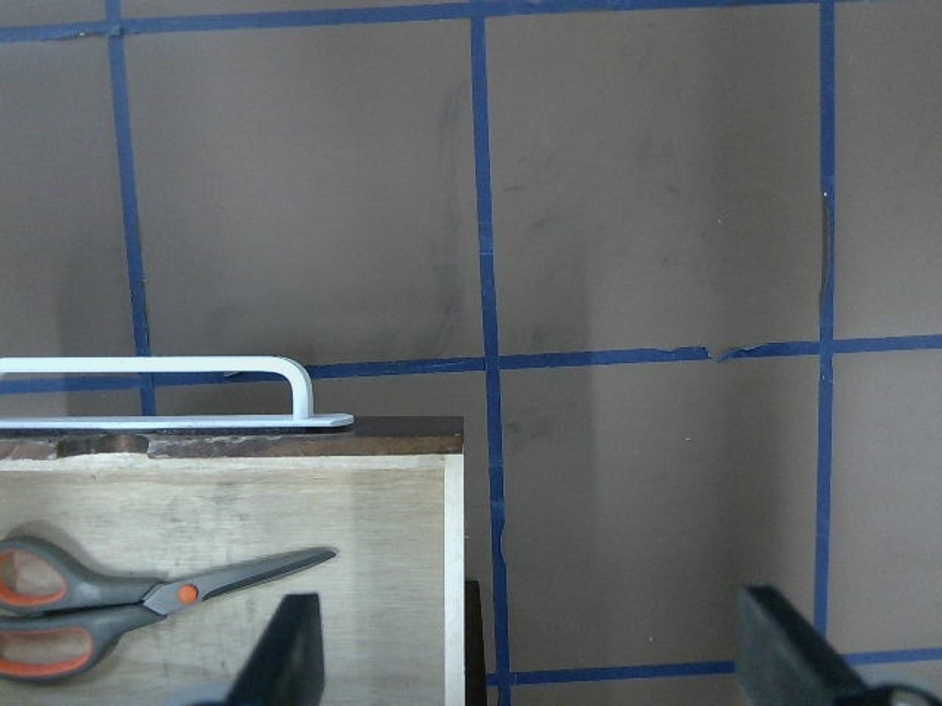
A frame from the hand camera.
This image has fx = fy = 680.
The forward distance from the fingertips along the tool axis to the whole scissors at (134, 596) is 19.9cm.
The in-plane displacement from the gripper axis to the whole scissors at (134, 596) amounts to 19.5cm left and 9.1cm down.
